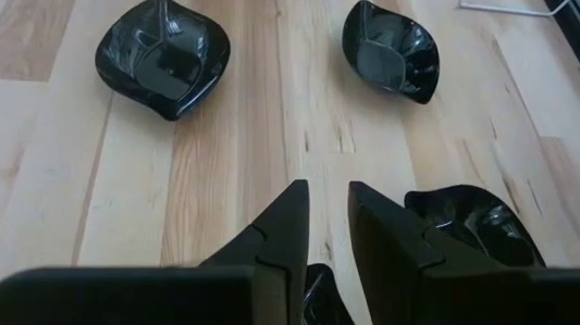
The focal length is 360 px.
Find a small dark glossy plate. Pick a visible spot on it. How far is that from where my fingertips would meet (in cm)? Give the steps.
Where the fingertips would meet: pixel (329, 194), depth ≈ 10.9 cm
Small dark glossy plate: pixel (162, 51), depth ≈ 25.7 cm
Ahead = object depth − fingertip depth = 25.7 − 10.9 = 14.8 cm
Right of the fingertips ≈ -10.7 cm
Down from the fingertips ≈ -7.9 cm
Total distance = √(ahead² + right² + down²) = √(14.8² + (-10.7)² + (-7.9)²) = 19.9 cm
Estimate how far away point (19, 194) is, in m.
0.207
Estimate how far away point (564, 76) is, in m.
0.361
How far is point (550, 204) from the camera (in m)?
0.280
